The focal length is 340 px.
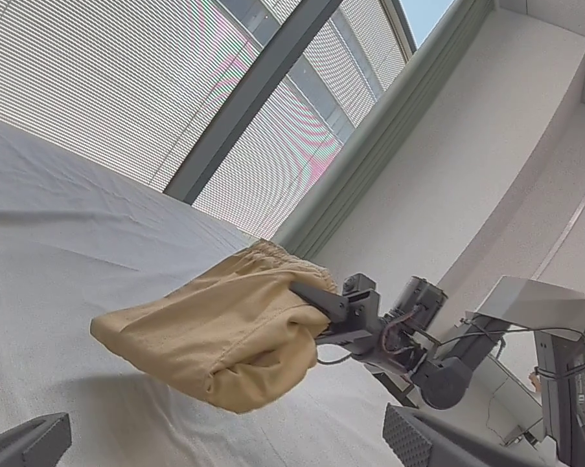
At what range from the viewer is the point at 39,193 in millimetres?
620

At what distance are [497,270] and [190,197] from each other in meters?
2.320

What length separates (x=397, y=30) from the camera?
2060 millimetres

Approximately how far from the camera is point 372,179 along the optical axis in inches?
92.64

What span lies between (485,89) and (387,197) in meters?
1.071

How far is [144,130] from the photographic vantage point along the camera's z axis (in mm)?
1320

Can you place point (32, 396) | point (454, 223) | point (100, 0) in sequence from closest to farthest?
point (32, 396), point (100, 0), point (454, 223)

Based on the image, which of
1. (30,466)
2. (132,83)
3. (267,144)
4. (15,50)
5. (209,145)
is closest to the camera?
(30,466)

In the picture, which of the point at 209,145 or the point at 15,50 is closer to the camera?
the point at 15,50

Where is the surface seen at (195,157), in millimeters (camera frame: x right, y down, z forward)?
(-456, -374, 1557)

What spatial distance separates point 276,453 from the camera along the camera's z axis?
488 mm

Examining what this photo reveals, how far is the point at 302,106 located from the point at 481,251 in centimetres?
162.7

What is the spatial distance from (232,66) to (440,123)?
154.3 centimetres

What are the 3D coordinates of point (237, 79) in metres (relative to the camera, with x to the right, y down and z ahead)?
(-0.239, -0.734, 1.506)

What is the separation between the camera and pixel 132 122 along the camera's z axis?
1259 millimetres

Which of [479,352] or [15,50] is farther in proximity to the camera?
[15,50]

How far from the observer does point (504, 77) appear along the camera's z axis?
214.7 centimetres

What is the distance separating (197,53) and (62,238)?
1.082m

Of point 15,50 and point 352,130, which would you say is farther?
point 352,130

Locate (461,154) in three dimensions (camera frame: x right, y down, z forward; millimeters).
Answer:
(1139, -524, 2169)

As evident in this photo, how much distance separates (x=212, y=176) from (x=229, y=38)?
66.5 centimetres

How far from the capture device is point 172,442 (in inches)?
14.35

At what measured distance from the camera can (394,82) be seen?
82.67 inches
